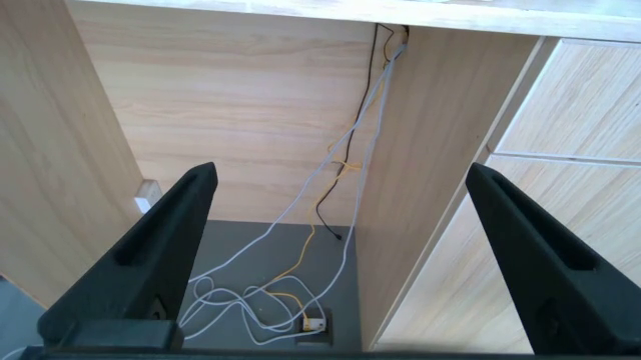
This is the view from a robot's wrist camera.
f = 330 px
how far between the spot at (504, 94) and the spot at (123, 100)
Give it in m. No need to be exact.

0.92 m

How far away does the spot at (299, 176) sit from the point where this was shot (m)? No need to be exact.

1.09 m

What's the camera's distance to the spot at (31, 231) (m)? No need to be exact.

0.69 m

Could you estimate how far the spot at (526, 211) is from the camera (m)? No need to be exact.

0.11 m

